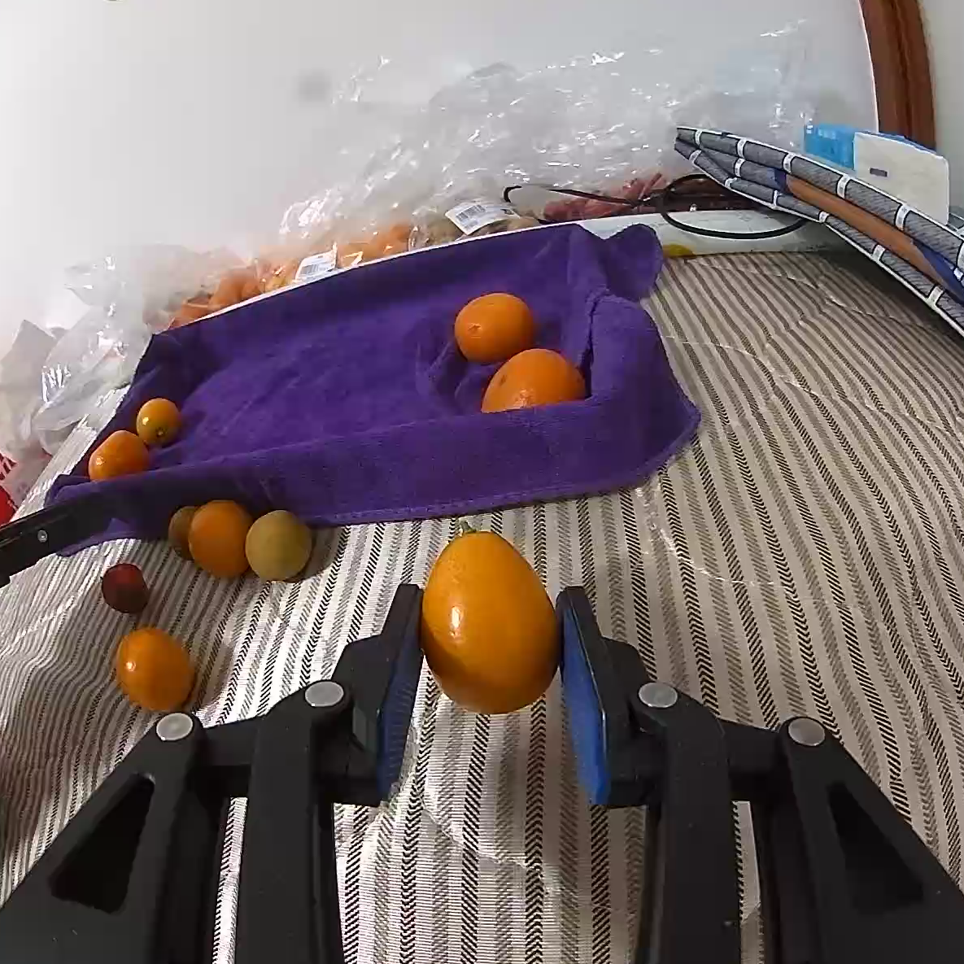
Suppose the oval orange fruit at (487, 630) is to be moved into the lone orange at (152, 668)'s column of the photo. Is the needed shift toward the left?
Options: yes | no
yes

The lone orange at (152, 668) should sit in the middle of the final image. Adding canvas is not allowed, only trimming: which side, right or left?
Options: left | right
right

